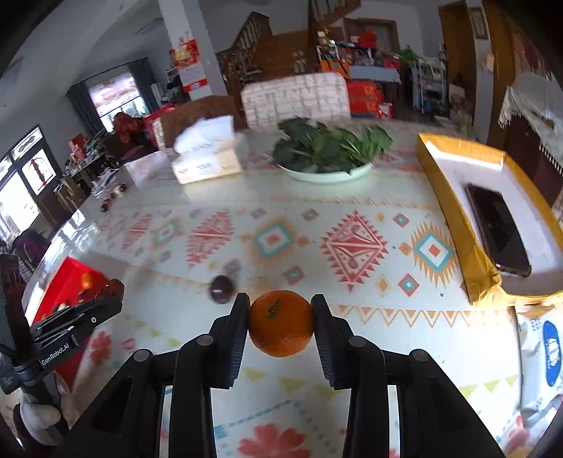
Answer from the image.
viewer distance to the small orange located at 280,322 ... 98 millimetres
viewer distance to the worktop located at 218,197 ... 342 millimetres
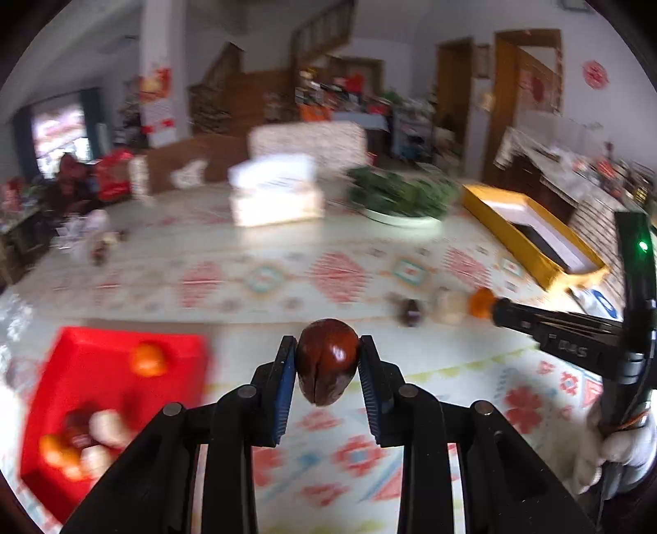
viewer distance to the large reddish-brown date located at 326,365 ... 96 millimetres
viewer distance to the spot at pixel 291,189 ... 392 millimetres
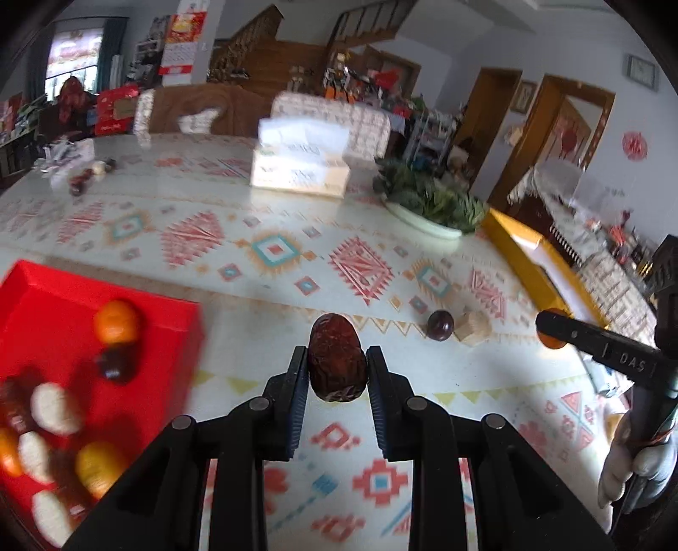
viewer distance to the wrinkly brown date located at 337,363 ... 104 millimetres
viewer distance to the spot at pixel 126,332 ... 126 millimetres
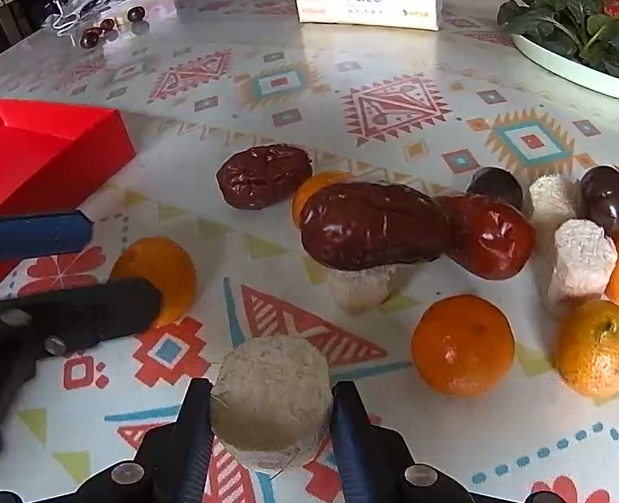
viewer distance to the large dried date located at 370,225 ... 135 millimetres
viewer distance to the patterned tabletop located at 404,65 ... 310 millimetres
